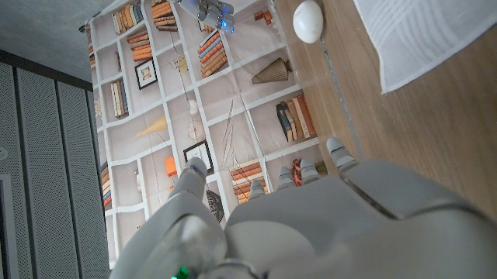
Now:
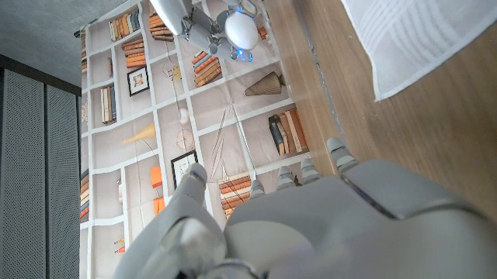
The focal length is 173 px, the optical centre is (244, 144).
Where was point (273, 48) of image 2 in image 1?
[279, 33]
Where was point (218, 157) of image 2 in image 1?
[228, 146]
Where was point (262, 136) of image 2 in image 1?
[270, 123]
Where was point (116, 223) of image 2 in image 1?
[137, 210]
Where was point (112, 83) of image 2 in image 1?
[121, 77]
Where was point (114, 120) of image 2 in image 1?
[126, 114]
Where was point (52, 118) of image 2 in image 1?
[66, 114]
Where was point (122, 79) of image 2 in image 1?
[130, 73]
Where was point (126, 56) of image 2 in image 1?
[132, 49]
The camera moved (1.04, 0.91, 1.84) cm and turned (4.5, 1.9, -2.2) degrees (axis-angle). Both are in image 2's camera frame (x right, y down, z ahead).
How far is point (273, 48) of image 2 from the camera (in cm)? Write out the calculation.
Same point in image 1: (279, 33)
Lens distortion: small, but non-square pixels can throw off triangulation
Depth ≈ 60.5 cm
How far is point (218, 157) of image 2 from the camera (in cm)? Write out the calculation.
Same point in image 1: (228, 146)
Lens distortion: small
With the camera's turn undone = (228, 146) rotated by (-4.5, -1.9, 2.2) degrees = (222, 159)
Disparity in x = 222 - 218 = 4 px, too small to triangulate
Depth ≈ 56.7 cm
